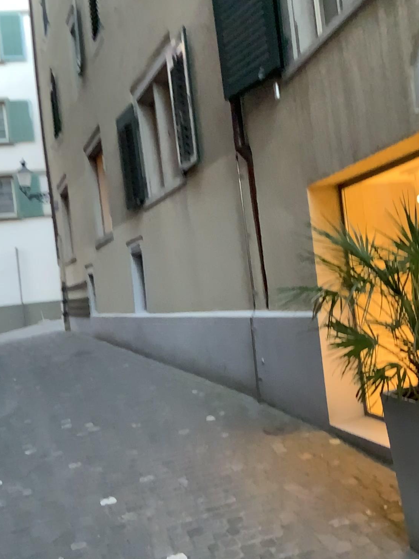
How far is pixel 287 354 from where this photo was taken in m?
4.83

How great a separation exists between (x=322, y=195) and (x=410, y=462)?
7.52ft

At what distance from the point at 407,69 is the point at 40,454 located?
3661mm

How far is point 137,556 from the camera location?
2852 millimetres

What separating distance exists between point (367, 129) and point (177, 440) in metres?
2.62

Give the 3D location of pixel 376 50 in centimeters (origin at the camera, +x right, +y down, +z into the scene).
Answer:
(93, -128, 337)

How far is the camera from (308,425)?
465 centimetres

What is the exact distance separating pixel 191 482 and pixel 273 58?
3086 mm

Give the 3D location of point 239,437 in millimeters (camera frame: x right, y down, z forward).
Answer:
(228, 1180, 4524)

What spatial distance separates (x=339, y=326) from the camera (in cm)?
266

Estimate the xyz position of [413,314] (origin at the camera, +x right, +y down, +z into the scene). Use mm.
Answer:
(795, 138, 2343)

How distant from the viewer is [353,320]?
8.52ft

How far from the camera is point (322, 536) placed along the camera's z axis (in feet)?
9.29

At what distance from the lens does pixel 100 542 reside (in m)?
3.05

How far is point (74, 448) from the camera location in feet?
15.3

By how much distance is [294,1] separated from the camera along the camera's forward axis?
4514 millimetres
